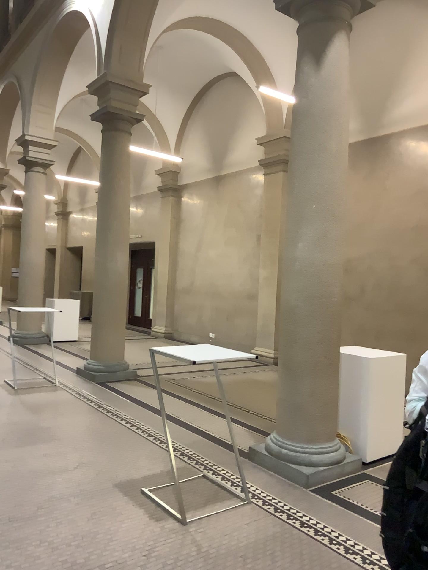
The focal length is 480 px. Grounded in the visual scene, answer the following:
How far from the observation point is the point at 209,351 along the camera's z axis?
351 cm

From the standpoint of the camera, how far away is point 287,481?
153 inches

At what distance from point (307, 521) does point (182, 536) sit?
2.89ft

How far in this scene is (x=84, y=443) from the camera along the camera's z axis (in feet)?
14.7

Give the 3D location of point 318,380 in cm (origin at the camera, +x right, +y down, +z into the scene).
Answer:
(90, 87, 407)

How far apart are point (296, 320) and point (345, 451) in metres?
1.27

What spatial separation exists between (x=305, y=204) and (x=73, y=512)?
2965 mm

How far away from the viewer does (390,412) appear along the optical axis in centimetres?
461

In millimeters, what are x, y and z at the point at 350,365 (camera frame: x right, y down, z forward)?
(1298, 820, 4512)

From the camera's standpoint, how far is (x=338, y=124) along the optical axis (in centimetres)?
406

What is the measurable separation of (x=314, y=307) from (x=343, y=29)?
2439 millimetres

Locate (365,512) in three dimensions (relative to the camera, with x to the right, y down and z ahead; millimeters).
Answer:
(1104, 1691, 3445)

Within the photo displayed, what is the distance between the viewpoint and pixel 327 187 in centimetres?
402

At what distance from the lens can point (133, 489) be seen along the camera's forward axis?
11.7 ft

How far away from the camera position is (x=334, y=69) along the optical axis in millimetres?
4082

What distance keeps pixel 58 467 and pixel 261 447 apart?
1.73m

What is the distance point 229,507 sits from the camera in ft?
11.2
